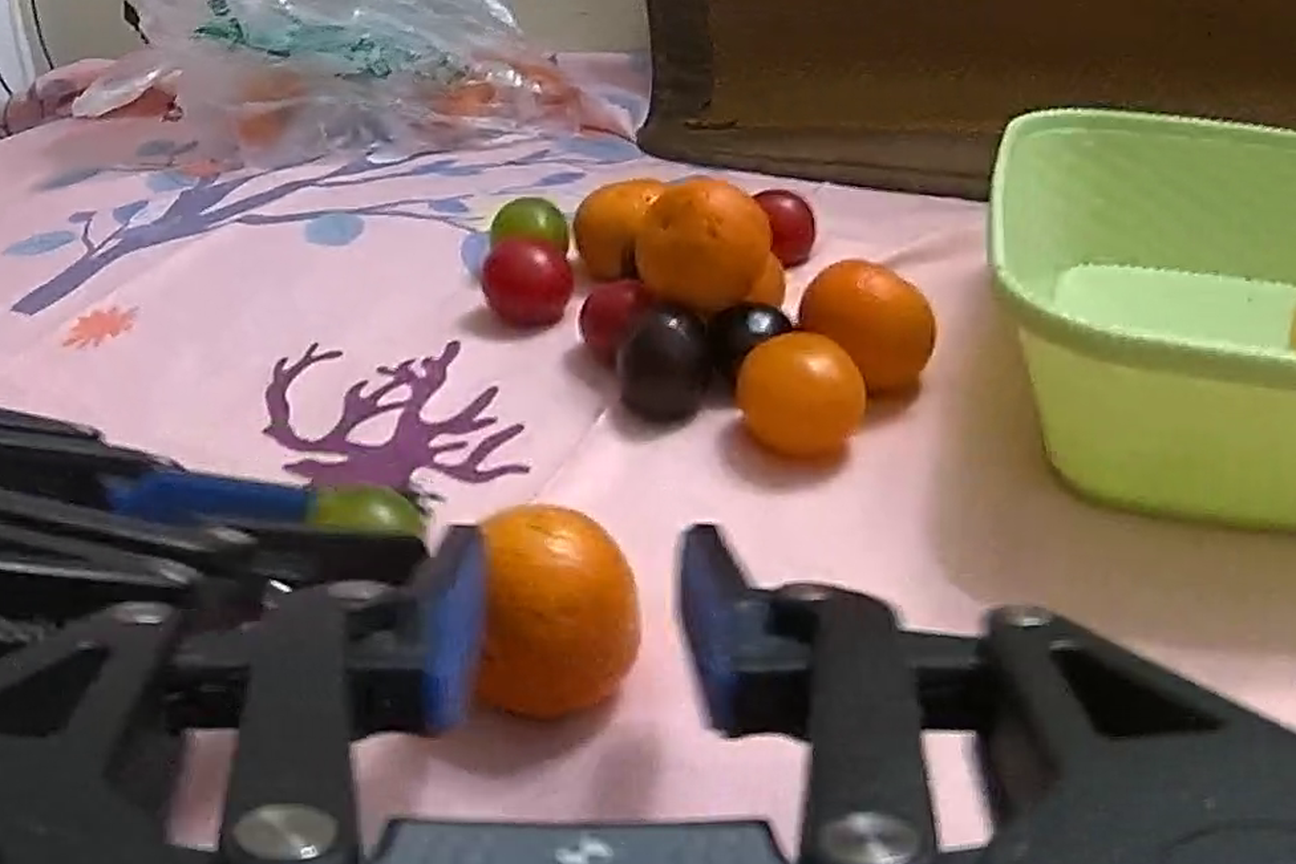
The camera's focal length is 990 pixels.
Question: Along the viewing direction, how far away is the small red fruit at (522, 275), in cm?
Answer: 31.4 cm

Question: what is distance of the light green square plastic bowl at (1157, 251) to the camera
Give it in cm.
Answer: 29.9 cm

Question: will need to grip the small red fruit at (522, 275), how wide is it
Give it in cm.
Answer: 2.9 cm

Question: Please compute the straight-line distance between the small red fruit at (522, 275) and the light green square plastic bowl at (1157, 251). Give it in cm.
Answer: 21.7 cm

